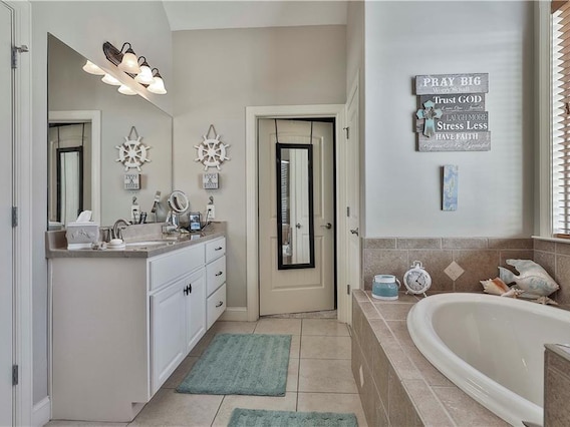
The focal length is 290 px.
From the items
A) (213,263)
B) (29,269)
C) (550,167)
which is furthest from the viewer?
(213,263)

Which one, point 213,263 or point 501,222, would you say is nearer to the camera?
point 501,222

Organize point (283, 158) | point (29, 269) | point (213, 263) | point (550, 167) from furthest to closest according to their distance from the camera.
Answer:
1. point (283, 158)
2. point (213, 263)
3. point (550, 167)
4. point (29, 269)

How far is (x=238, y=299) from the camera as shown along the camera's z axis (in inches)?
112

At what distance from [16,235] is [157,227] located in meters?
1.14

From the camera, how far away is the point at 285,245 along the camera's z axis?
3.11m

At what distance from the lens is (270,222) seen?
3.06 m

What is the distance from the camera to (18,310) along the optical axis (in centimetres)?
135

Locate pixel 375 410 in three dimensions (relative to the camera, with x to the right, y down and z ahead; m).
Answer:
(0.37, 0.80, 1.19)

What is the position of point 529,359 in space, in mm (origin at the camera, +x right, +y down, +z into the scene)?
(1088, 649, 1296)

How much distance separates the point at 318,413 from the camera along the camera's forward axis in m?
1.50

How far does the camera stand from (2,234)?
4.24 feet

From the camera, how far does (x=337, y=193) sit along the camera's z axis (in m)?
2.85

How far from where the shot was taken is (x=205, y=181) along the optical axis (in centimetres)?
282

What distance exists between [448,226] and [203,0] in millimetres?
2841

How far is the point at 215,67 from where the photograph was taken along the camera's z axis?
2.89 meters

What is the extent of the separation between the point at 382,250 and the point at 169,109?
2.33 m

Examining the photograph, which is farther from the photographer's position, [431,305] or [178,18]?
[178,18]

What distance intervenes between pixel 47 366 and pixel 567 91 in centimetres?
306

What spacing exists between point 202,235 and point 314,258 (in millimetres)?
1271

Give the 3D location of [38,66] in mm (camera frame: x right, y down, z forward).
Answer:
(-1223, -731, 1474)

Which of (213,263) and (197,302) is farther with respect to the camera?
(213,263)

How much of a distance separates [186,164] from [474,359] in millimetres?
2653
